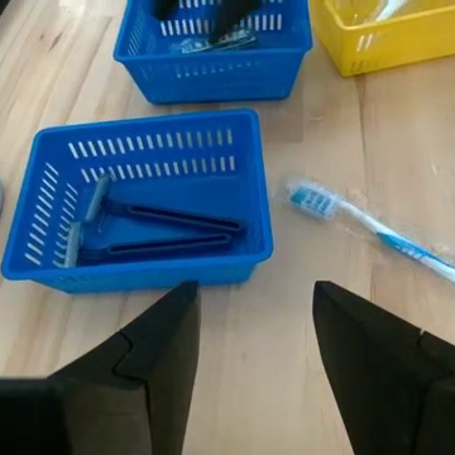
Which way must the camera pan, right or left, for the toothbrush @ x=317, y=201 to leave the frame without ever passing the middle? Left.
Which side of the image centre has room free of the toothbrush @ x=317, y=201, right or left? Left.
